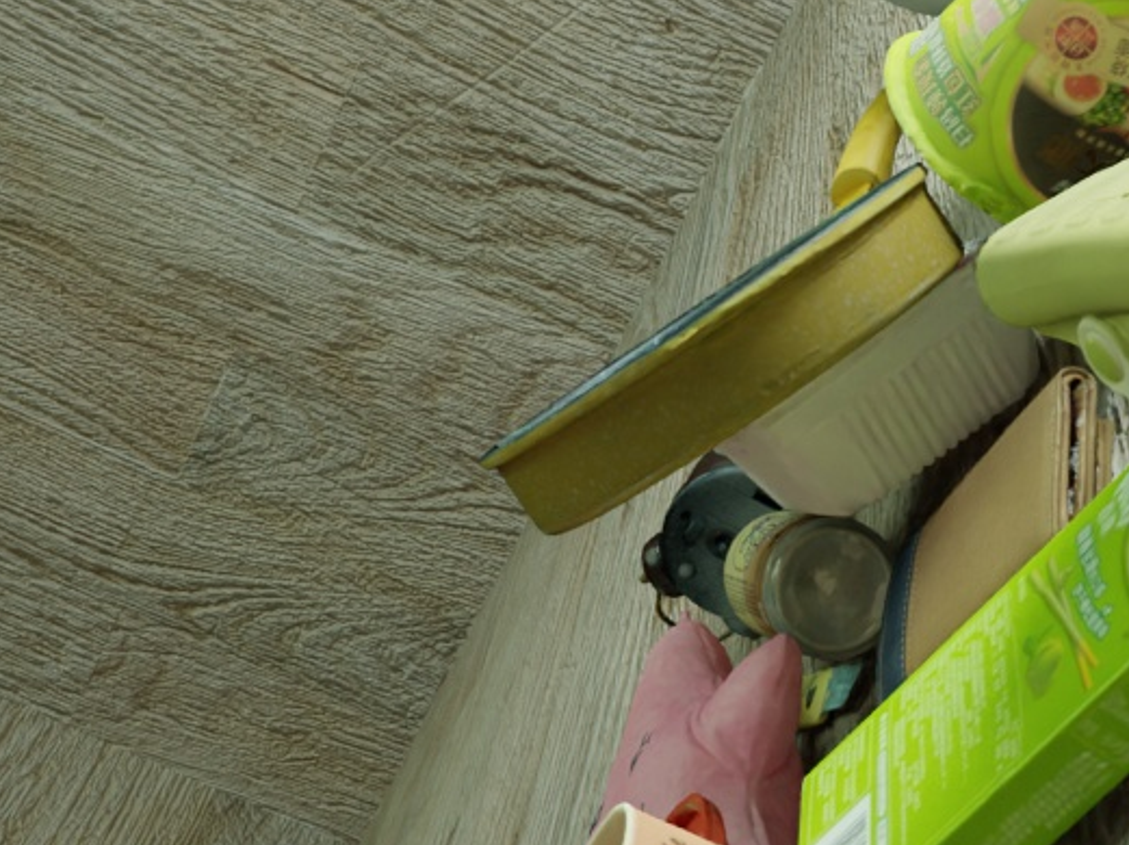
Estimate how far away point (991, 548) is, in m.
0.654
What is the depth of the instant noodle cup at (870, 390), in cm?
81.2
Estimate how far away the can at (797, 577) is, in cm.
85.8
